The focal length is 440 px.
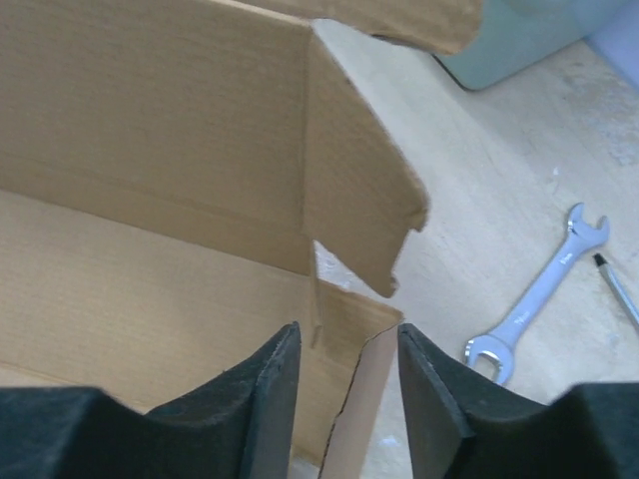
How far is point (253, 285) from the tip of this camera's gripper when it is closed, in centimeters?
12.6

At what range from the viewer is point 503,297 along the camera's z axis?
0.289 metres

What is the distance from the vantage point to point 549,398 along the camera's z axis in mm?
265

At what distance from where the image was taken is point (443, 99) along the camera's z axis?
352mm

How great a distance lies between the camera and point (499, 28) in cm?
28.8

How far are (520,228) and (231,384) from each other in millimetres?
282

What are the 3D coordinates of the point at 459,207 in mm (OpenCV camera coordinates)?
(104, -24, 313)

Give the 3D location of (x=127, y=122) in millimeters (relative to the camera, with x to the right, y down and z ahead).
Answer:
(-68, -41, 159)

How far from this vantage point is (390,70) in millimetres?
357

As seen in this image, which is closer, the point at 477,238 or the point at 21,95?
the point at 21,95

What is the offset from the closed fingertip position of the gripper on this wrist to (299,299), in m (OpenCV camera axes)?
(-0.022, 0.008, 0.115)

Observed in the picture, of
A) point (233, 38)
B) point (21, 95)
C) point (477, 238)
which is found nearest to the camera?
point (233, 38)

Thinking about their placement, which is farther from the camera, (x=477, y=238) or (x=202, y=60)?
(x=477, y=238)

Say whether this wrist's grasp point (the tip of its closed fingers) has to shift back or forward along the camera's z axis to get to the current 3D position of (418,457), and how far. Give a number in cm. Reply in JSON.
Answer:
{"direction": "back", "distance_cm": 5.0}

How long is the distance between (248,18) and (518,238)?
10.50 inches

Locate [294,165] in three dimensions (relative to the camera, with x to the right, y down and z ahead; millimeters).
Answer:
(-8, -25, 149)

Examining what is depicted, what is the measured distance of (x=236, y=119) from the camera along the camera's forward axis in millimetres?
137

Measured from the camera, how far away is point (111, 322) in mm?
253

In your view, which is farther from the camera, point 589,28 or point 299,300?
point 589,28

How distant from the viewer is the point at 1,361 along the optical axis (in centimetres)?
24.2

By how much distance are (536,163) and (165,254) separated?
28.6 centimetres

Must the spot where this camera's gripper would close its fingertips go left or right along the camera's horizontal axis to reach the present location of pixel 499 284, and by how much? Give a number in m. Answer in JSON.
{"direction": "right", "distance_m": 0.115}

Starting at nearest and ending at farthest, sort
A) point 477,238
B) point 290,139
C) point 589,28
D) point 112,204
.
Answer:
point 290,139
point 112,204
point 477,238
point 589,28

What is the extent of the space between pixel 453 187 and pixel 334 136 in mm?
225

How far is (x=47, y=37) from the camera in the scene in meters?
0.132

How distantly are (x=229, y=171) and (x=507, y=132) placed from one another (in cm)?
26.9

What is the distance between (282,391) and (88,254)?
207 mm
